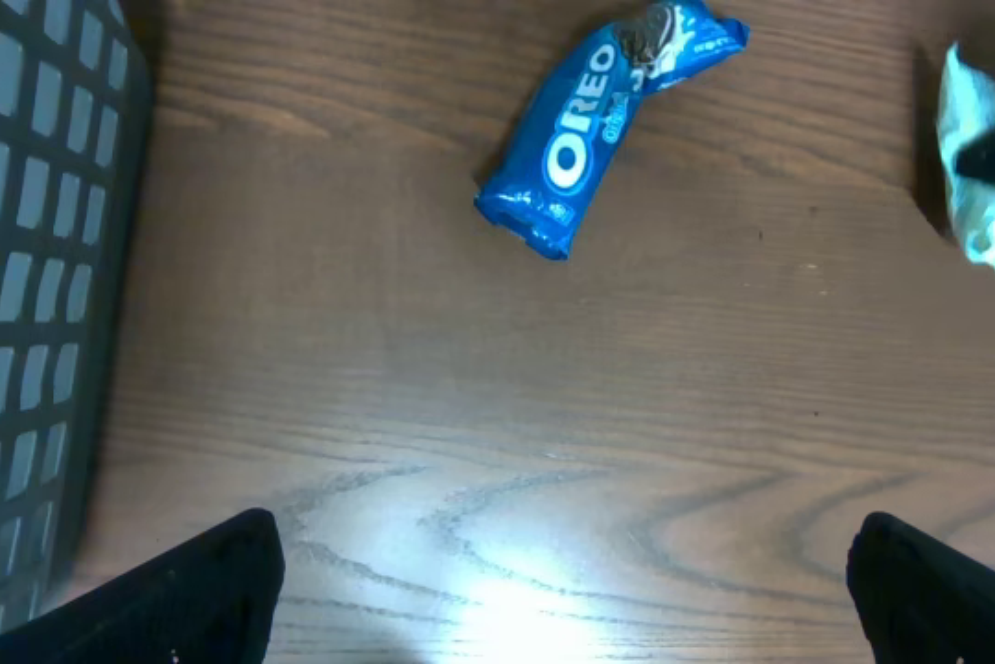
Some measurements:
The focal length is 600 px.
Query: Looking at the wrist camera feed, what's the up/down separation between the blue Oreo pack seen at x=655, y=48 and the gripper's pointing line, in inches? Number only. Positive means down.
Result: -2.7
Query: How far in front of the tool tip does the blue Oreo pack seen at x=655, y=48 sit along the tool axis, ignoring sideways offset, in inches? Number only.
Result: 11.0
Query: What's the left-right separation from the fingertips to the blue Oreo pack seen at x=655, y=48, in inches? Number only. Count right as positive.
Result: 1.9
